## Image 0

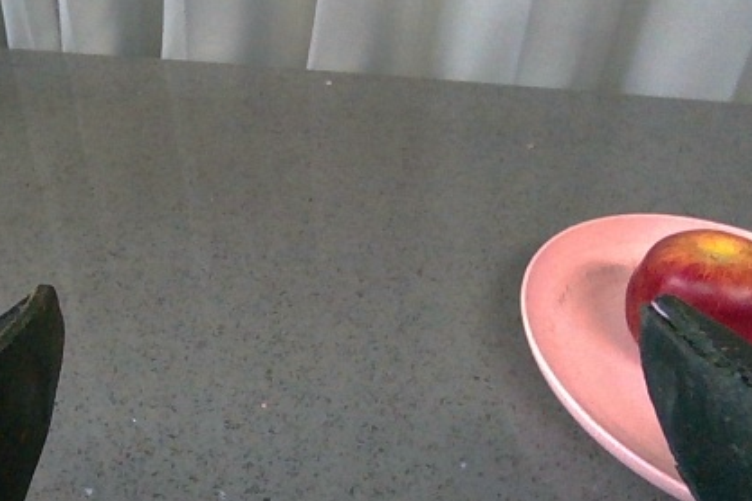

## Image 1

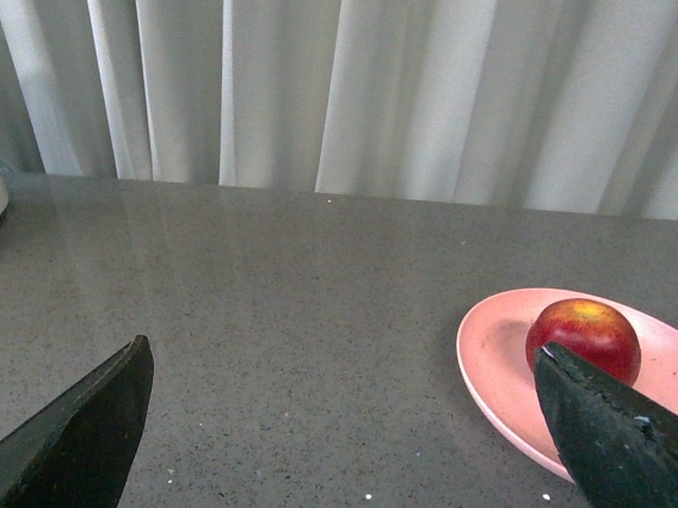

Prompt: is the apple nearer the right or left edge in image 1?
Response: right

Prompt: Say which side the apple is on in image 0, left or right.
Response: right

